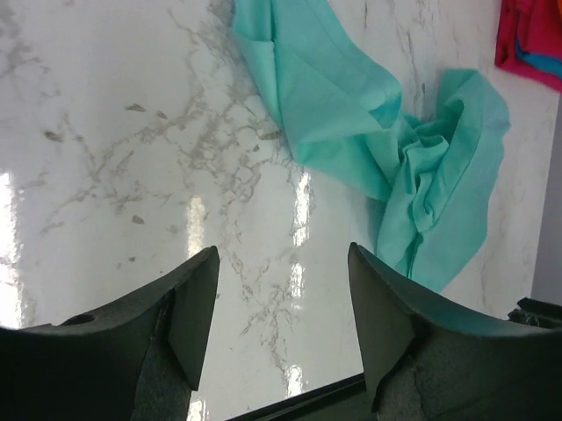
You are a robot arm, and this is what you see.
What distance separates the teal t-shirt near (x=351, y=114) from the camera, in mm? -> approx. 306 millimetres
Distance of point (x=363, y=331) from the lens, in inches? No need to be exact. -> approx. 5 inches
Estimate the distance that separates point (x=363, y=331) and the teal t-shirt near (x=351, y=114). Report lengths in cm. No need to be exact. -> approx. 23 centimetres
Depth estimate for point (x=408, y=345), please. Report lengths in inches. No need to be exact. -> approx. 3 inches
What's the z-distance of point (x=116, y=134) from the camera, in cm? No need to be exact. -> approx. 27 centimetres
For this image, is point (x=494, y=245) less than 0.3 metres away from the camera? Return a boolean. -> false
